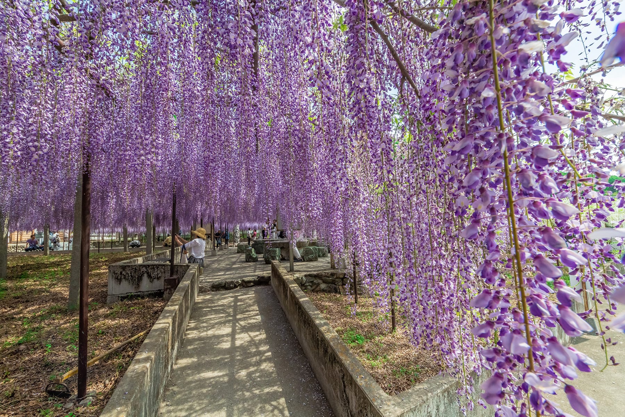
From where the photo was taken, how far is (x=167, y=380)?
3385 mm

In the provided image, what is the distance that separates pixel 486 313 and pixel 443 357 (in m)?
0.84

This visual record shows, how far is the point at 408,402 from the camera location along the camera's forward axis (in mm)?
2428

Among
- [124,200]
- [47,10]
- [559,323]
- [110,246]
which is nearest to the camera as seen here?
[559,323]

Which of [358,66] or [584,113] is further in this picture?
[358,66]

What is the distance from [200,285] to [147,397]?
17.4 feet

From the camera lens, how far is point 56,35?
332 centimetres

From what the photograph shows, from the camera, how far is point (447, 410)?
2.79m

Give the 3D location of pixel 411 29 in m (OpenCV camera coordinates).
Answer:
(0.92, -1.66, 2.56)

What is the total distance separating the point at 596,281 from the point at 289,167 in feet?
13.1

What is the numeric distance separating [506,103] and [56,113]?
526cm

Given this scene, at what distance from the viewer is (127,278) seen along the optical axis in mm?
6059

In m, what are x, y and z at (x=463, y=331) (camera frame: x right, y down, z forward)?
(1.13, 0.92, 2.08)

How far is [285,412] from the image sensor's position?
296cm

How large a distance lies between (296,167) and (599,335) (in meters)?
3.81

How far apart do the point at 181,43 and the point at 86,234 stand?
2404 mm

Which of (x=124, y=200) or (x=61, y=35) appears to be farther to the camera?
(x=124, y=200)

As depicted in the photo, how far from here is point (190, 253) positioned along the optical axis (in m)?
8.29

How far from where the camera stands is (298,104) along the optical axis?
3.62 m

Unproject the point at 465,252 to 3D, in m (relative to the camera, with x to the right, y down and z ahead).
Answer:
(0.87, 0.25, 1.57)

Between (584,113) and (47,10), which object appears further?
(47,10)

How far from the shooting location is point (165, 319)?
3672 mm

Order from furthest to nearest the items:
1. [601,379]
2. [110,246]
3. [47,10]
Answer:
1. [110,246]
2. [601,379]
3. [47,10]
